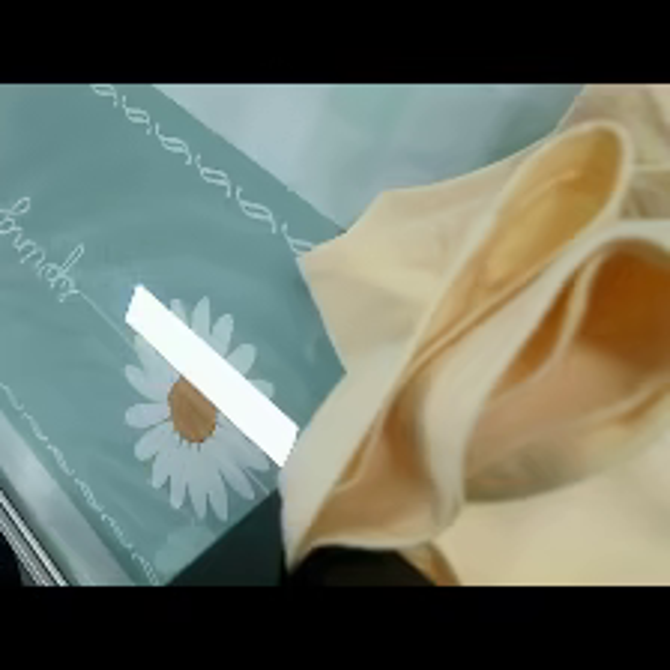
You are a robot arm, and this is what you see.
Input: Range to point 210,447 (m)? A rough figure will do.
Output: 0.39 m
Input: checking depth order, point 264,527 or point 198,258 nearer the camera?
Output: point 264,527
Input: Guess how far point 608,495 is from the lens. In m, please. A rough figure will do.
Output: 0.26 m
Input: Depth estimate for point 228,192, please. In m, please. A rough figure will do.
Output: 0.36 m
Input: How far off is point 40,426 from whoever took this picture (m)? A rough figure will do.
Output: 0.49 m
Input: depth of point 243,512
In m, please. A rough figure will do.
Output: 0.38 m
